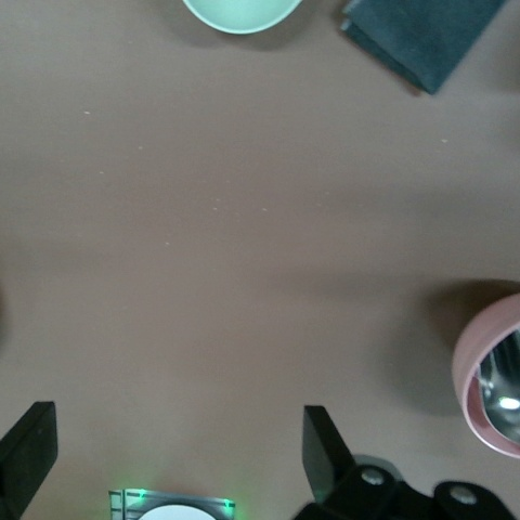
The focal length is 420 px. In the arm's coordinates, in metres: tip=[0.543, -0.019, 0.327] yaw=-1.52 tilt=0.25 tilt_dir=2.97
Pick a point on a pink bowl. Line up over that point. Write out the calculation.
Pink bowl: at (517, 309)
Going straight down, the gripper lands at: (214, 211)
Gap right in the picture ≈ 0.305 m
Gap up in the picture ≈ -0.082 m
Picture right, in the arm's axes = (cos(yaw), sin(yaw)) = (cos(-1.52), sin(-1.52)) = (0.051, -0.999)
Picture up, in the arm's axes = (-sin(yaw), cos(yaw)) = (0.999, 0.051)
Move = gap right · picture right + gap up · picture up = 0.305 · (0.051, -0.999) + (-0.082) · (0.999, 0.051) = (-0.066, -0.309) m
Target = tip + move = (0.543, -0.019) + (-0.066, -0.309) = (0.477, -0.328) m
Length of the move = √((-0.066)² + (-0.309)²) = 0.316 m
Lined up before the move (within 0.02 m)? 0.316 ≥ 0.02, so no
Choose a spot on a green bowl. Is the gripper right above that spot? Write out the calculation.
Green bowl: at (237, 16)
Going straight down, the gripper lands at: (214, 211)
Gap right in the picture ≈ 0.025 m
Gap up in the picture ≈ 0.188 m
Picture right, in the arm's axes = (cos(yaw), sin(yaw)) = (cos(-1.52), sin(-1.52)) = (0.051, -0.999)
Picture up, in the arm's axes = (-sin(yaw), cos(yaw)) = (0.999, 0.051)
Move = gap right · picture right + gap up · picture up = 0.025 · (0.051, -0.999) + 0.188 · (0.999, 0.051) = (0.189, -0.015) m
Target = tip + move = (0.543, -0.019) + (0.189, -0.015) = (0.732, -0.034) m
Length of the move = √(0.189² + (-0.015)²) = 0.190 m
Lined up (within 0.02 m)? 0.190 ≥ 0.02, so no
